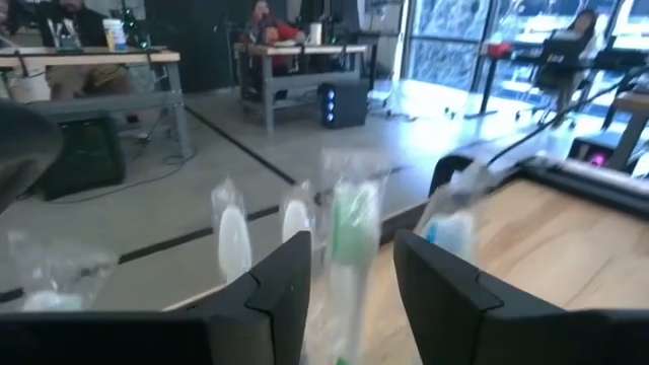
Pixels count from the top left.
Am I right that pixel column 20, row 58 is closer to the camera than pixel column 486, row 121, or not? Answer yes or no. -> yes
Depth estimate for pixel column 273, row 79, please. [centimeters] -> roughly 325 cm
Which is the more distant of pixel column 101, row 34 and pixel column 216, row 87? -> pixel column 216, row 87
